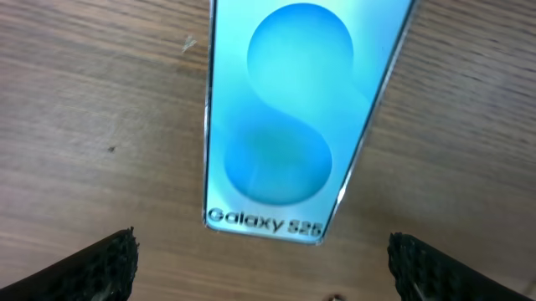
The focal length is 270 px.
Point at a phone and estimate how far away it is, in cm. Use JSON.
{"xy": [304, 53], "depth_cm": 10.3}
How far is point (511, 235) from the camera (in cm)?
16.3
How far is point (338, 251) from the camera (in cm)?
17.4
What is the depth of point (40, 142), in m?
0.136
